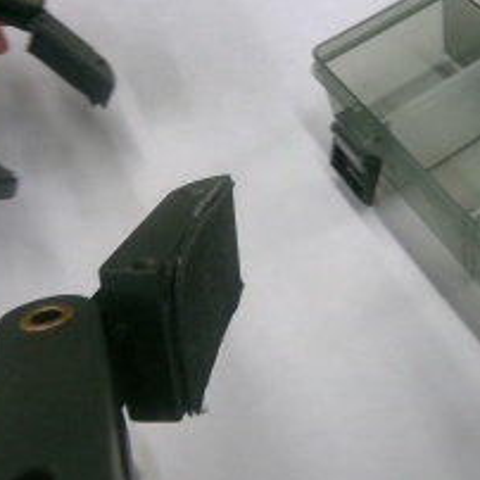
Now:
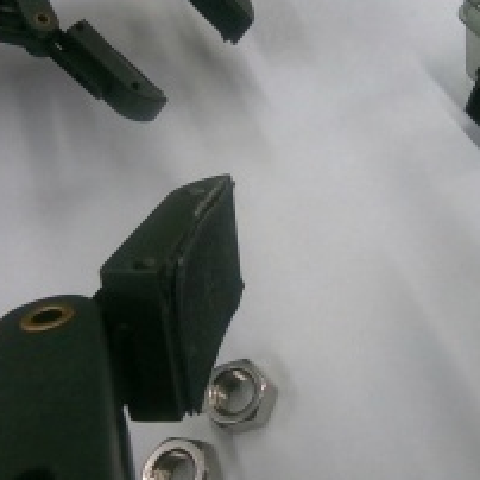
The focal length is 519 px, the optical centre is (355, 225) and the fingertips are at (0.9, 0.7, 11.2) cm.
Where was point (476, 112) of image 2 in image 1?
[340, 166]
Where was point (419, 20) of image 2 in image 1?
[296, 67]
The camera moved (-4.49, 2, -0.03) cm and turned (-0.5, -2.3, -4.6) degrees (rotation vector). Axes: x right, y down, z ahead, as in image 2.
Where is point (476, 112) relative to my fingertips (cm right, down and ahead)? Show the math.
In image 1: (340, 166)
Lens distortion: small
With the camera's turn undone = (340, 166) rotated by (0.5, 2.3, 4.6) degrees = (366, 161)
Disparity in x = 366 - 476 = -110 px
Pixels from centre = 366 - 355 = 11 px
Depth = (focal length * move right - pixels from centre * move ahead) / disparity = (519 * (-4.49) - 11 * (-0.03)) / (-110) = (-2330.31 - (-0.33)) / (-110) = -2329.98 / (-110) = 21.2 cm
Right of the camera = (x - centre x) * depth / focal length = (476 - 355) * 21.2 / 519 = 4.9 cm
Down from the camera = (y - centre y) * depth / focal length = (112 - 225) * 21.2 / 519 = -4.6 cm
Offset = (right, down, depth) - fingertips = (4.9, -4.6, 21.2) - (0.9, 0.7, 11.2) = (4.0, -5.3, 10.0) cm
If I closed now, would that point be between the fingertips? no
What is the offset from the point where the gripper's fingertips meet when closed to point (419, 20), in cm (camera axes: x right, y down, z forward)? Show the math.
In image 1: (296, 67)
Lens distortion: small
With the camera's turn undone = (296, 67) rotated by (0.5, 2.3, 4.6) degrees = (330, 59)
Disparity in x = 330 - 419 = -89 px
Pixels from centre = 330 - 355 = -25 px
Depth = (focal length * move right - pixels from centre * move ahead) / disparity = (519 * (-4.49) - (-25) * (-0.03)) / (-89) = (-2330.31 - 0.75) / (-89) = -2331.06 / (-89) = 26.2 cm
Right of the camera = (x - centre x) * depth / focal length = (419 - 355) * 26.2 / 519 = 3.2 cm
Down from the camera = (y - centre y) * depth / focal length = (20 - 225) * 26.2 / 519 = -10.3 cm
Offset = (right, down, depth) - fingertips = (3.2, -10.3, 26.2) - (0.9, 0.7, 11.2) = (2.3, -11.0, 15.0) cm
If I closed now, would that point be between the fingertips? no
